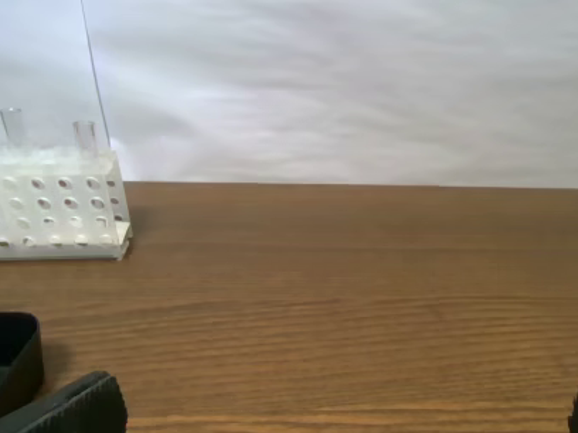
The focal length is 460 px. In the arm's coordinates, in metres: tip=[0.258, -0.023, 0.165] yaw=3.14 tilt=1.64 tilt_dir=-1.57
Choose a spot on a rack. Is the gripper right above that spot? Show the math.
Rack: at (13, 205)
Where the gripper would land: below the image
Gap right in the image ≈ -0.306 m
Gap up in the image ≈ 0.282 m
Image right, in the arm's axes = (cos(yaw), sin(yaw)) = (cos(3.14), sin(3.14)) = (-1.000, 0.002)
Image up, in the arm's axes = (-sin(yaw), cos(yaw)) = (-0.002, -1.000)
Move = gap right × image right + gap up × image up = -0.306 × (-1.000, 0.002) + 0.282 × (-0.002, -1.000) = (0.305, -0.283) m
Target = tip + move = (0.258, -0.023) + (0.305, -0.283) = (0.563, -0.306) m
Distance to move = √(0.305² + (-0.283)²) = 0.416 m
Lined up (within 0.02 m)? 0.416 ≥ 0.02, so no
